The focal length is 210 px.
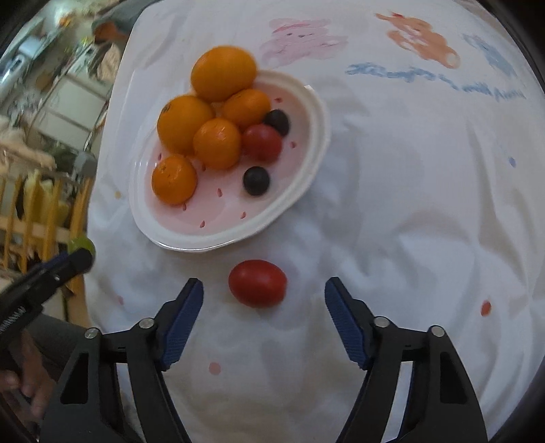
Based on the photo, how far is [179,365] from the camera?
13.8cm

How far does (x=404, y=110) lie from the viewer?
0.406ft

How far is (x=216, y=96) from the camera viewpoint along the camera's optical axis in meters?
0.161

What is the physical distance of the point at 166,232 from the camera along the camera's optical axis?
163mm

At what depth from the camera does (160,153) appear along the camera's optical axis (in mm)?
203

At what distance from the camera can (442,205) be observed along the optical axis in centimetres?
10.5

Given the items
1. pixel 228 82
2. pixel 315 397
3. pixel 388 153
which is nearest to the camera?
pixel 315 397

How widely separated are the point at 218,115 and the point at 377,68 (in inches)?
6.43

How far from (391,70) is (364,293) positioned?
0.664ft

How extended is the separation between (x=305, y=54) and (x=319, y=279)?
0.761 feet

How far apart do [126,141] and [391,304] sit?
1.080 feet

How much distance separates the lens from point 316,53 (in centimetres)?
16.9

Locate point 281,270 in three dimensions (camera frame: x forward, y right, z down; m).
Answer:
(0.133, 0.011, 0.028)

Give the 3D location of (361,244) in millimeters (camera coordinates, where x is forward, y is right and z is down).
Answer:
(125, 63, 12)

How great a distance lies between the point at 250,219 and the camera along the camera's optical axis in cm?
14.3

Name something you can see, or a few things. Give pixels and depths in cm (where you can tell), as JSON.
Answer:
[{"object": "loose red tomato", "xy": [257, 283], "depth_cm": 12.6}, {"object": "wooden rail", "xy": [41, 218]}, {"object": "plate", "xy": [272, 201]}, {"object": "white cloth", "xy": [408, 204], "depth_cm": 11.5}]

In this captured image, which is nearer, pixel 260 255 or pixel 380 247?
pixel 380 247

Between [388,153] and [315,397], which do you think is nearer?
[315,397]
